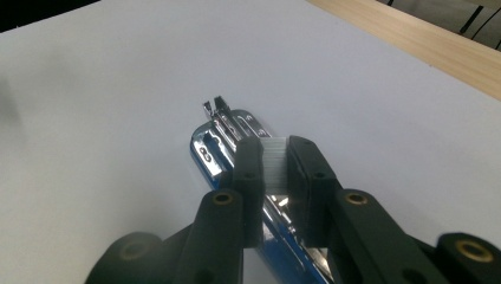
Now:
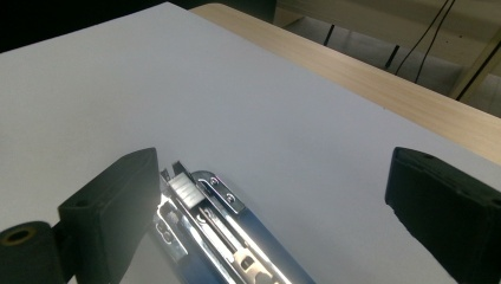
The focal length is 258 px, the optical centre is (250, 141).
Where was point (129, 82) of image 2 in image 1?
[183, 33]
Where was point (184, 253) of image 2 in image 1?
[220, 171]
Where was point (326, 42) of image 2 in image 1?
[391, 2]
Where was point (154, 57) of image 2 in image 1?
[205, 11]
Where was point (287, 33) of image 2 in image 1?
out of view
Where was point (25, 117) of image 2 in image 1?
[100, 61]
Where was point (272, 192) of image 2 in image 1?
[300, 135]
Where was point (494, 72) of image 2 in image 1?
out of view
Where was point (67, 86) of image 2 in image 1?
[132, 36]
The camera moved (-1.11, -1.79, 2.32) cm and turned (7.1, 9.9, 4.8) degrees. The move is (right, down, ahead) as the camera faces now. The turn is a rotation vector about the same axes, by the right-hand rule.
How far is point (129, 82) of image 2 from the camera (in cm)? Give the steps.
Match in image 1: (183, 33)
Lens distortion: small
Corrected for the turn = (183, 33) rotated by (-7.1, -9.9, -4.8) degrees = (129, 71)
Disparity in y = 71 - 82 = -11 px
Pixels from centre = 71 - 141 = -70 px
Depth = (focal length * move down - pixels from centre * move ahead) / disparity = (258 * (-1.79) - (-70) * 2.32) / (-11) = (-461.82 - (-162.4)) / (-11) = -299.42 / (-11) = 27.2 cm
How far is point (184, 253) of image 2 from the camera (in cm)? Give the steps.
Match in image 1: (220, 171)
Lens distortion: small
Corrected for the turn = (220, 171) rotated by (-7.1, -9.9, -4.8) degrees = (176, 210)
Disparity in y = 210 - 253 = -43 px
Pixels from centre = 210 - 141 = 69 px
Depth = (focal length * move down - pixels from centre * move ahead) / disparity = (258 * (-1.79) - 69 * 2.32) / (-43) = (-461.82 - 160.08) / (-43) = -621.9 / (-43) = 14.5 cm
